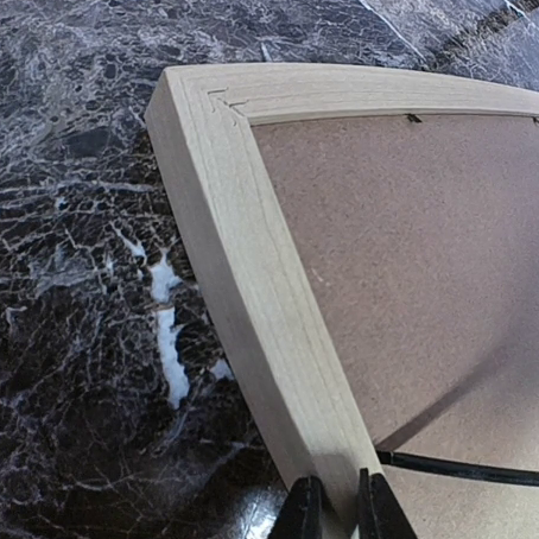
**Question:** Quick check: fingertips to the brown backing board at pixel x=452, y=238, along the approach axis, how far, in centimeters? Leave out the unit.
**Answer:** 8

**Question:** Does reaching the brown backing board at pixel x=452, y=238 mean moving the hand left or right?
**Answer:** right

